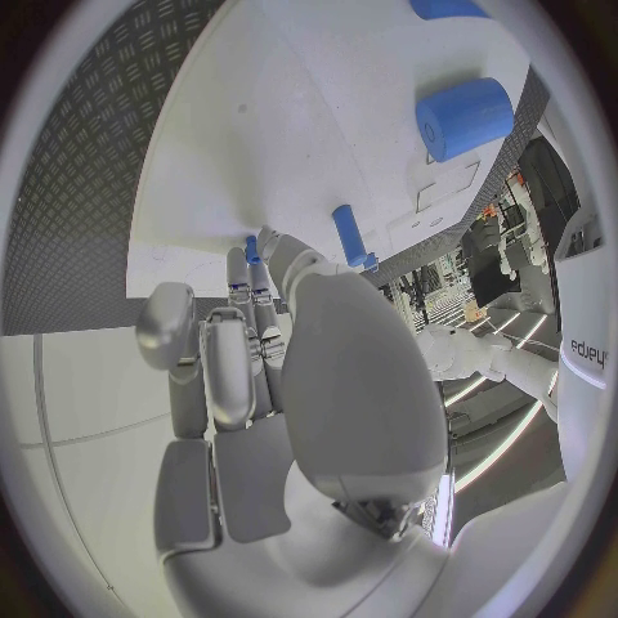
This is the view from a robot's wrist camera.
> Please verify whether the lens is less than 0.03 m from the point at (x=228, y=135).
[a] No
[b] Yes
[a] No
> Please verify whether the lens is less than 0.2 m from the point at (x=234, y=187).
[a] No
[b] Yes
[b] Yes
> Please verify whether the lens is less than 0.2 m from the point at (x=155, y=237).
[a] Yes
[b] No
[a] Yes
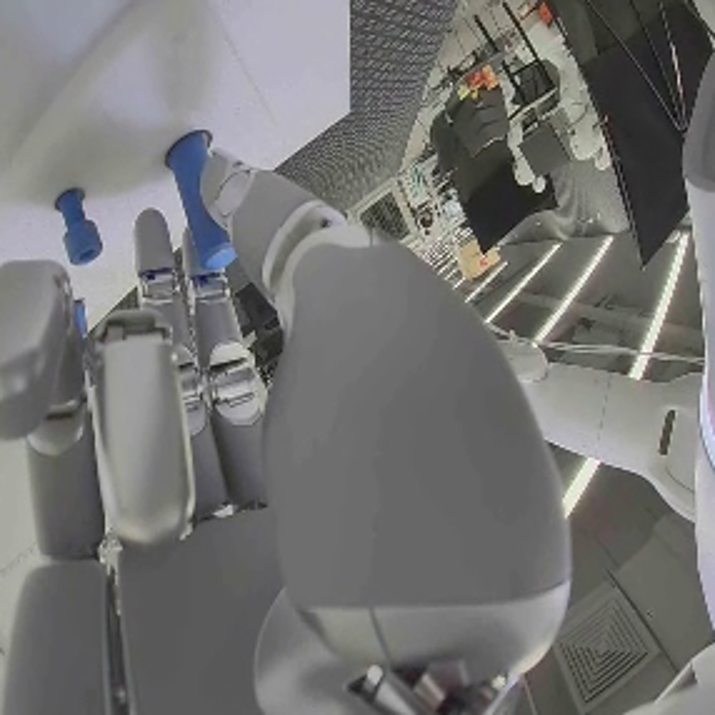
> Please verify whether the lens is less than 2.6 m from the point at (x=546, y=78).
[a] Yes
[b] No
[a] Yes
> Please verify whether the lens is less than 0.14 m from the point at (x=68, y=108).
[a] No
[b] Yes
[b] Yes
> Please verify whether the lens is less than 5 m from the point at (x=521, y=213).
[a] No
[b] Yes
[b] Yes
